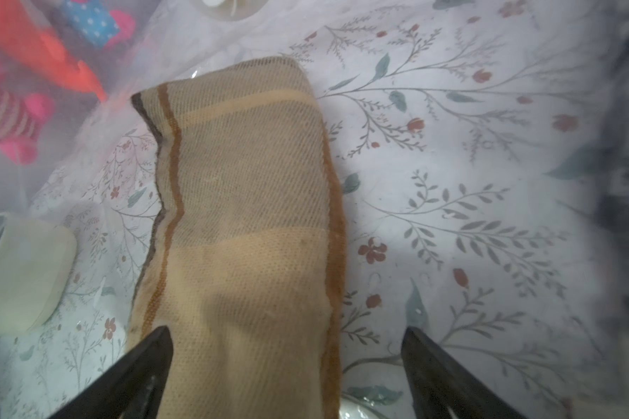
the tan scarf at <245, 183> left-right offset - left 0.027 m
tool tip to the tan scarf at <245, 183> along axis - 0.076 m
